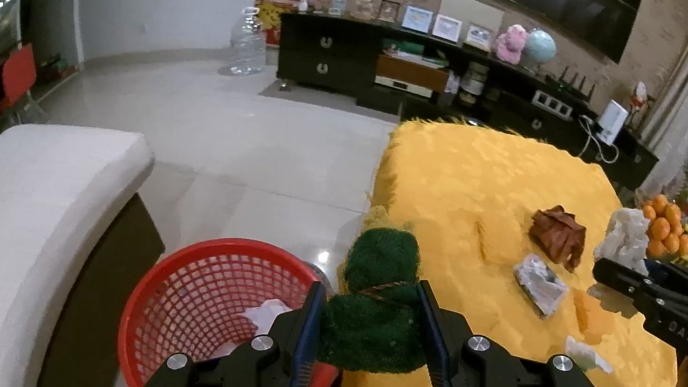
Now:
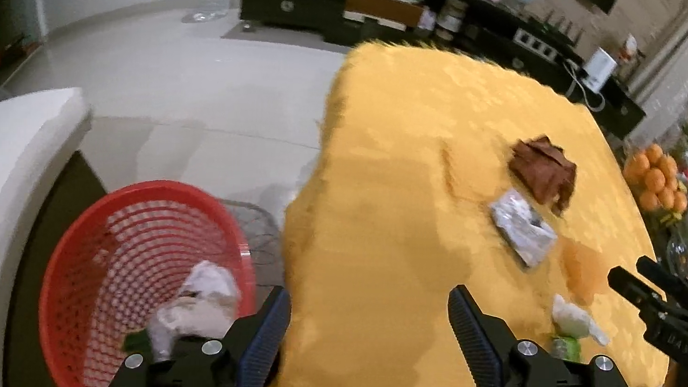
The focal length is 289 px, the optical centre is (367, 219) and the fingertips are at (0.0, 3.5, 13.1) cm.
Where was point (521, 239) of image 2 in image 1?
[539, 293]
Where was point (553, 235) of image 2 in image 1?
[564, 288]
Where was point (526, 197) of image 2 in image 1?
[544, 259]
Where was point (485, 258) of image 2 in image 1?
[510, 309]
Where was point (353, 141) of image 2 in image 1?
[402, 215]
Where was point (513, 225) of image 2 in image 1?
[532, 282]
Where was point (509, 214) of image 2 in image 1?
[529, 274]
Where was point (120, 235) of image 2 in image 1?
[191, 282]
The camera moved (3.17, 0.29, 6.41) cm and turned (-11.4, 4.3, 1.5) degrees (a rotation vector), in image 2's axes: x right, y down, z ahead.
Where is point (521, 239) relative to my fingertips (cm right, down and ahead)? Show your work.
In image 1: (539, 293)
Lens distortion: too large to triangulate
Estimated depth ≈ 24.5 cm
Right of the camera ≈ 14.5 cm
Down from the camera ≈ 1.9 cm
Offset = (right, down, depth) - fingertips = (14.5, 1.9, 24.5) - (0.0, 3.5, 13.1) = (14.5, -1.6, 11.4) cm
Between the fingers? no
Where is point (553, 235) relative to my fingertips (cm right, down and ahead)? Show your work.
In image 1: (564, 288)
Lens distortion: too large to triangulate
Estimated depth ≈ 23.3 cm
Right of the camera ≈ 17.6 cm
Down from the camera ≈ 1.5 cm
Offset = (right, down, depth) - fingertips = (17.6, 1.5, 23.3) - (0.0, 3.5, 13.1) = (17.6, -2.0, 10.2) cm
Between the fingers? no
